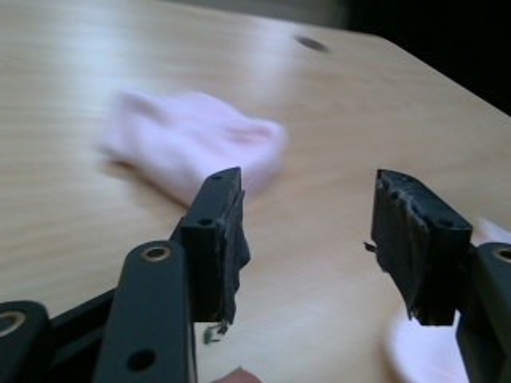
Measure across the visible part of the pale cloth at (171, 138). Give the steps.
Real size ≈ 9.4 cm
Edges: (112, 114), (268, 179)
Size in pixels = √((268 - 112)² + (179 - 114)²) = 169 px
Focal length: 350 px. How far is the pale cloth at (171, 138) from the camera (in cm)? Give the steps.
Depth = focal length × real size / size in pixels = 350 × 9.4 / 169 = 19.5 cm
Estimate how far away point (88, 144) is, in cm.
19.2
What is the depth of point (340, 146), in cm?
28.3
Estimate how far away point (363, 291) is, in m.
0.17
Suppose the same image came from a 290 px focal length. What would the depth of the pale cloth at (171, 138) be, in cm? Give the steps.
Depth = focal length × real size / size in pixels = 290 × 9.4 / 169 = 16.1 cm
